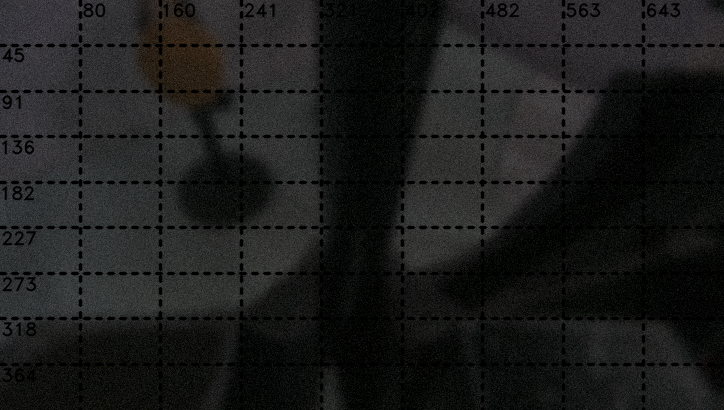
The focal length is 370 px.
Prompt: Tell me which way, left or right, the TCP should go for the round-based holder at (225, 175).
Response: left

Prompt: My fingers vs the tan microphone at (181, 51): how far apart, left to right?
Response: left: 4.1 in

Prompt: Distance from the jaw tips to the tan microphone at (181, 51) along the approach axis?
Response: 4.8 in

